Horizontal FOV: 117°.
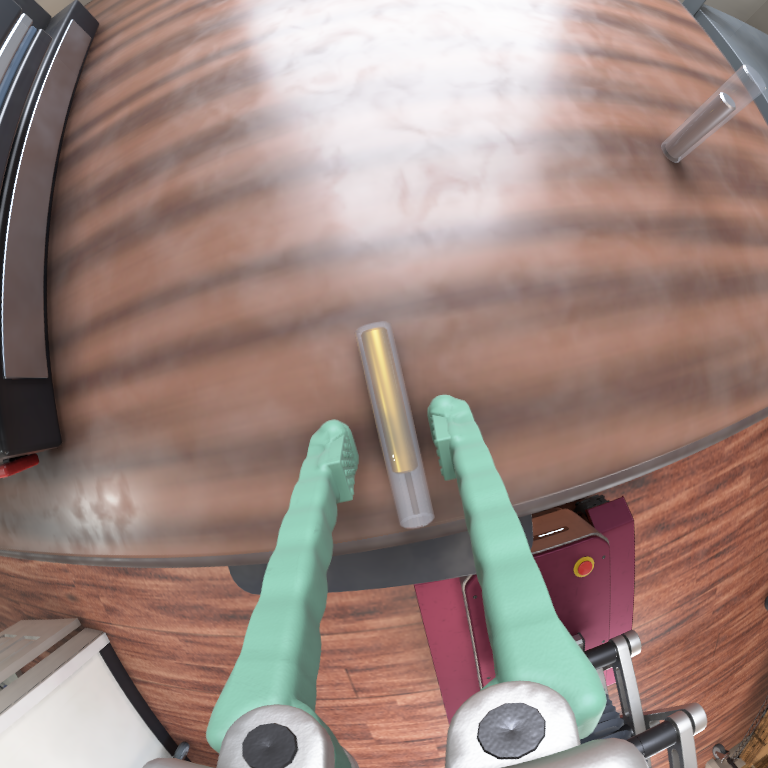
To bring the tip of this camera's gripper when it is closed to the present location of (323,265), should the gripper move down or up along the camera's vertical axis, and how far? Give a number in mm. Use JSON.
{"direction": "up", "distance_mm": 86}

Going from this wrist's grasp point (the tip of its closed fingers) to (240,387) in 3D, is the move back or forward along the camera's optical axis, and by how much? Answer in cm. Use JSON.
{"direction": "forward", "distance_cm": 2.2}

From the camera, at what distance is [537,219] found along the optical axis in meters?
0.182

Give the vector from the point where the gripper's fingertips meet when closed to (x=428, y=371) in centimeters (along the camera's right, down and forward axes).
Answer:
(1.8, -3.0, 1.5)

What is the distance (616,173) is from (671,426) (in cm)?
16.0

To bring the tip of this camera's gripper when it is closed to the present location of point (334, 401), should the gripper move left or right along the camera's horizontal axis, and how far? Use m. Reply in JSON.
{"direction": "left", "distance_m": 0.029}

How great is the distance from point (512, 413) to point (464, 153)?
149mm

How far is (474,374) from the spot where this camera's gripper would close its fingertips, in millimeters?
52

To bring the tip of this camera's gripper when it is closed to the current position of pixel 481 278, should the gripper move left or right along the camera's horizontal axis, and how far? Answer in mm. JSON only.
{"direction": "right", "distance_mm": 47}

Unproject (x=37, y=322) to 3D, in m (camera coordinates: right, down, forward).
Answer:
(-0.253, -0.045, 0.189)

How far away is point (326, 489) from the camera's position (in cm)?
12.3

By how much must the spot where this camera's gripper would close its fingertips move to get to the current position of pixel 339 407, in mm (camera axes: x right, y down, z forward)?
(-26, -12, 19)

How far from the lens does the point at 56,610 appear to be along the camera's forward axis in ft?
3.356

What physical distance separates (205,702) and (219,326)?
1614mm

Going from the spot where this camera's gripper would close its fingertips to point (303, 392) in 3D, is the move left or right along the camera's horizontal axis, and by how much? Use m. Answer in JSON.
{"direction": "left", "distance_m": 0.045}

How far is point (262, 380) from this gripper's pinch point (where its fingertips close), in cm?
7.6

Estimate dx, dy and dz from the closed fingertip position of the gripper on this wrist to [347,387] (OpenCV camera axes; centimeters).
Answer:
(-2.2, -2.2, 1.8)

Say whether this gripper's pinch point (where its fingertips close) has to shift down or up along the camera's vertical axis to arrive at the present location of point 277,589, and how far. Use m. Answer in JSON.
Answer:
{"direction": "down", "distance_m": 0.025}

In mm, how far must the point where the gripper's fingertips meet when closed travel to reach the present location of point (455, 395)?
40

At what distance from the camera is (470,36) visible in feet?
0.597
